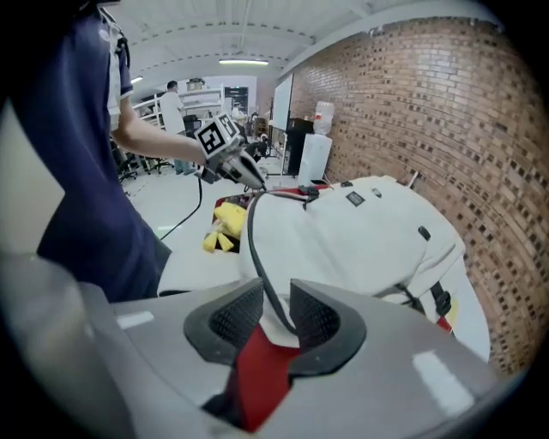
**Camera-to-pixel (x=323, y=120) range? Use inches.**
It's about 56 inches away.

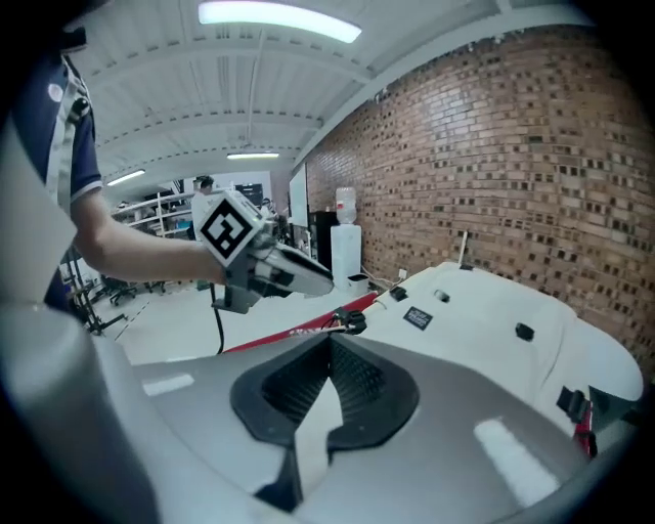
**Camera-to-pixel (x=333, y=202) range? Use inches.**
It's about 101 inches away.

